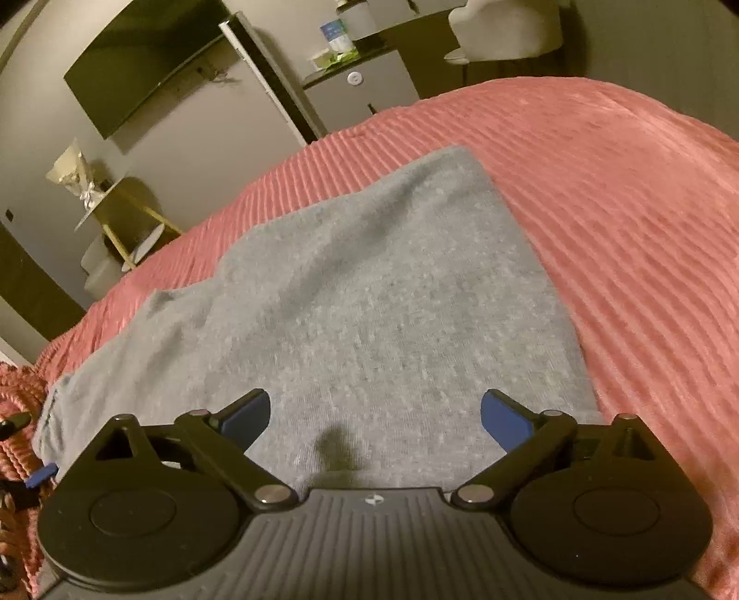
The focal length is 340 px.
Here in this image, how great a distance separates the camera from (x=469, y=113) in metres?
0.369

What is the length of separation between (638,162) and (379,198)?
232 millimetres

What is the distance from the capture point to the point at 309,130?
4.895 feet

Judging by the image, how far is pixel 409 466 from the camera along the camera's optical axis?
152 millimetres

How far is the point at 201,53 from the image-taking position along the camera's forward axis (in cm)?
128.4

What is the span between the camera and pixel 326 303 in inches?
9.40

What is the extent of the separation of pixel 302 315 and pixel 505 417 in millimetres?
167

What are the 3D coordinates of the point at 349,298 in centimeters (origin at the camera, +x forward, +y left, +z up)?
(23.2, 1.5, 1.1)

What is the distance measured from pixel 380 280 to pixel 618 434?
180mm

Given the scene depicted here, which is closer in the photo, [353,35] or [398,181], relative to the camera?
[398,181]

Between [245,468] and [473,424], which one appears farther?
[473,424]

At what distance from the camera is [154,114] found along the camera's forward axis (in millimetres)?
1506

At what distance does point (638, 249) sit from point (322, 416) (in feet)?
0.716

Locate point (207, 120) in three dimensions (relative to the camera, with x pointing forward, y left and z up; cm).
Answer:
(161.1, 95.0, 112.6)

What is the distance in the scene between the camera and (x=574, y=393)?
0.139 metres

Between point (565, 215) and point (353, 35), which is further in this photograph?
point (353, 35)

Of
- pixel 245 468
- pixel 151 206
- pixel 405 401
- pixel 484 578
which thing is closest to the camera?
pixel 484 578

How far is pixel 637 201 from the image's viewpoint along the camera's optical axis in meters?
0.185

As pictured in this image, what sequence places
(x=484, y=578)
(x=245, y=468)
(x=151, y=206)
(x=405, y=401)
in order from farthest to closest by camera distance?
(x=151, y=206) > (x=405, y=401) > (x=245, y=468) > (x=484, y=578)

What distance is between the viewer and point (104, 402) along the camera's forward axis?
31.7 cm

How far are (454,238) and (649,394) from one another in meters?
0.156

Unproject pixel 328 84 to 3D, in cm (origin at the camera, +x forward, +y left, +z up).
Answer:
(117.8, 17.4, 93.8)

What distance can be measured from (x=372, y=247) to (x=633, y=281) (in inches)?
7.17
